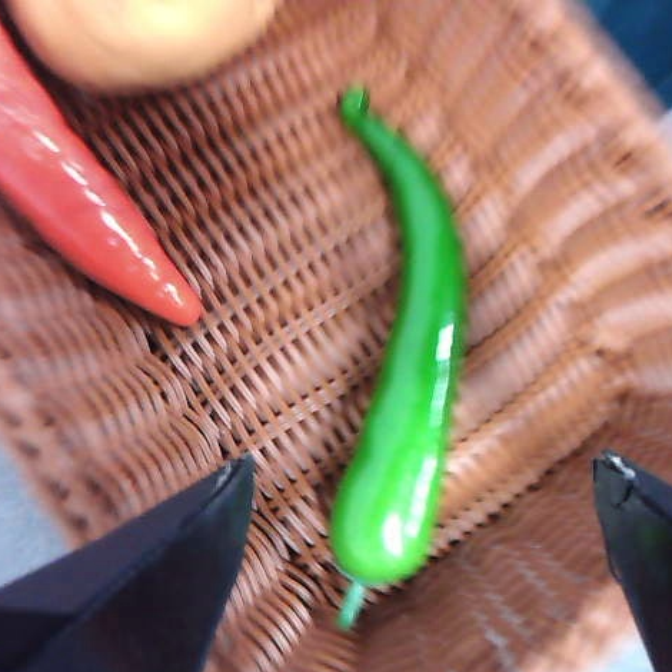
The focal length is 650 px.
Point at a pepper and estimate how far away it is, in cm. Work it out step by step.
Pixel: (405, 372)
Endpoints: (393, 583), (405, 138)
Apparent size = √((405 - 393)² + (583 - 138)²) = 445 px
True size ≈ 15.0 cm
Distance = focal length × true size / apparent size = 650 × 15.0 / 445 = 21.9 cm
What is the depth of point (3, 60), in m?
0.182
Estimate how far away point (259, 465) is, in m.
0.222
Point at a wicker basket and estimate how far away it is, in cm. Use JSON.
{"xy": [631, 299], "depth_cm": 21.8}
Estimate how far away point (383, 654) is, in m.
0.201
